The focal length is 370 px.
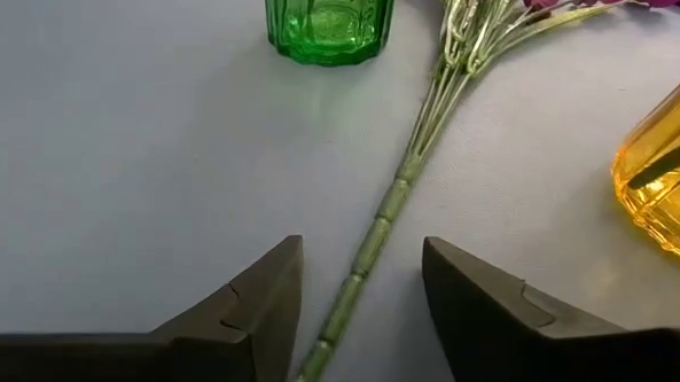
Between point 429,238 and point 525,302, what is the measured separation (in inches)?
1.54

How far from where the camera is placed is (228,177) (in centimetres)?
12.9

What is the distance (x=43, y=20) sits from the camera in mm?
193

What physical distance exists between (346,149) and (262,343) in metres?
0.09

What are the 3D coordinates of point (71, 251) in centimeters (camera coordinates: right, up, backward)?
(-7.8, -1.8, -10.6)

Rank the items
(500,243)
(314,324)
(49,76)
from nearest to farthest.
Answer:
1. (314,324)
2. (500,243)
3. (49,76)

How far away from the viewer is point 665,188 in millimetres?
112

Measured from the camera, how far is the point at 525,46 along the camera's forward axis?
0.21 metres

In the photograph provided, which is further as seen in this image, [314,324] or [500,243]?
[500,243]

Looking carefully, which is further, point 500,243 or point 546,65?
point 546,65

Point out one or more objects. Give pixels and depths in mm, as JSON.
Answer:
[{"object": "yellow vase", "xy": [667, 187], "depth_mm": 111}]

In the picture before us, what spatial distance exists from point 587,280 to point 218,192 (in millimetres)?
119

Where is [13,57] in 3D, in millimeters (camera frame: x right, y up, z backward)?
(-151, 61, -168)

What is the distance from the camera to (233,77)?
0.552ft

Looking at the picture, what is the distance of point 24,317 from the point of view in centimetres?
9.3

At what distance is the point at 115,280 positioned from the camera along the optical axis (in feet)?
0.33

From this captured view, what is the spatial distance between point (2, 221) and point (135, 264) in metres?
0.05

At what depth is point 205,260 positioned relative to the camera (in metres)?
0.11
